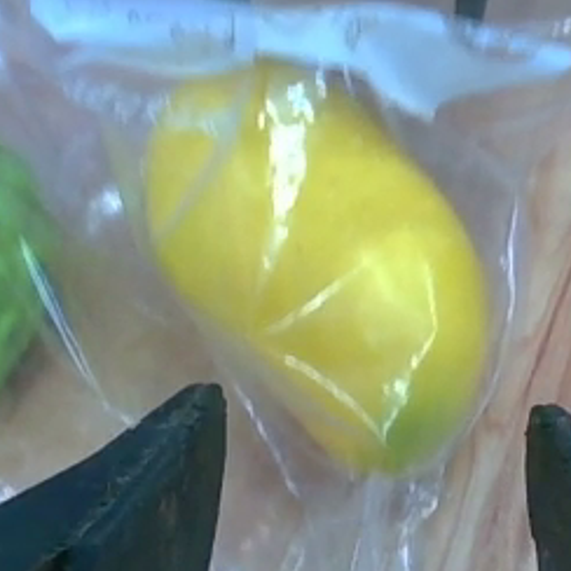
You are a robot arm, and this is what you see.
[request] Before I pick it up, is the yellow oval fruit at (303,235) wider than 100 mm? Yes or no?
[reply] no
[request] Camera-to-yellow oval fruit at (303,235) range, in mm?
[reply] roughly 198 mm
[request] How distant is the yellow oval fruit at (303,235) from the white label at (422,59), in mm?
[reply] roughly 47 mm
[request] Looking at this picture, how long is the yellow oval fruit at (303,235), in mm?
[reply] roughly 100 mm
